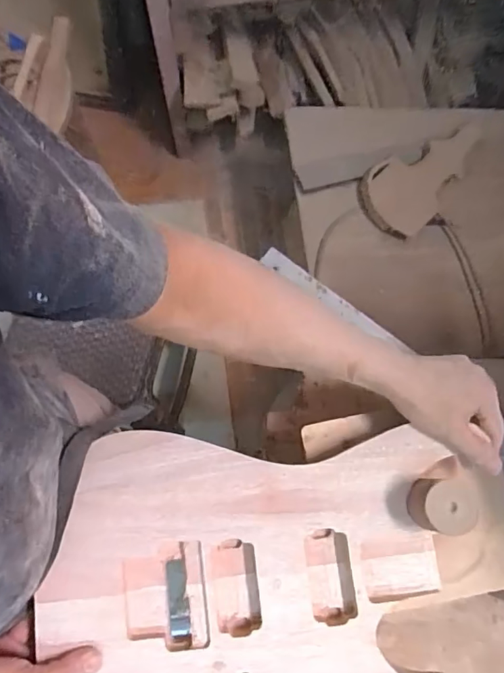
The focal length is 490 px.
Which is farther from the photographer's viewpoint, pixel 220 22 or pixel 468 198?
pixel 468 198

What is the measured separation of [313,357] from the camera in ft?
1.335

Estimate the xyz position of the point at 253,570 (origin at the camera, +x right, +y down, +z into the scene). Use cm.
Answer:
(0.1, 22.5, 45.1)

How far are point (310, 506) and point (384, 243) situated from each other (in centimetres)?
81.5

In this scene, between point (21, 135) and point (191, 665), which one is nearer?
point (21, 135)

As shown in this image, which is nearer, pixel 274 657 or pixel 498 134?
pixel 274 657

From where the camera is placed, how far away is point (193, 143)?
63.65 inches

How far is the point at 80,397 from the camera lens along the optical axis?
2.175ft

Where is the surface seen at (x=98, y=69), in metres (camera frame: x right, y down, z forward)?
(-0.443, -0.756, 1.450)

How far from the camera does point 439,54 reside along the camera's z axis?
1.407 m

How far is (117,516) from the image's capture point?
451mm

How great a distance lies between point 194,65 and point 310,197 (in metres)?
0.475

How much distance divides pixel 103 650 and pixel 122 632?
2.2 cm

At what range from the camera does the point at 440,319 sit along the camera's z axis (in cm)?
111.6

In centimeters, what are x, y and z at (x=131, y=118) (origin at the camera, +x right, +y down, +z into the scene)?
(-37.4, -66.4, 155.2)

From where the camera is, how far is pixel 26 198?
0.218 meters

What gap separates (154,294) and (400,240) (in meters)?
0.946

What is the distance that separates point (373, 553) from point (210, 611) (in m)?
0.165

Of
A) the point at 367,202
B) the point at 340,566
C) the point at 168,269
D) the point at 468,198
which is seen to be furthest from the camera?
the point at 468,198

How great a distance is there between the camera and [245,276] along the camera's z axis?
34.5 cm

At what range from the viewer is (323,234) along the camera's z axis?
3.728 ft

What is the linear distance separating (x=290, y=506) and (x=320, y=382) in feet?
0.858

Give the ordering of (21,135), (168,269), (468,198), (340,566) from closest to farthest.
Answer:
(21,135), (168,269), (340,566), (468,198)
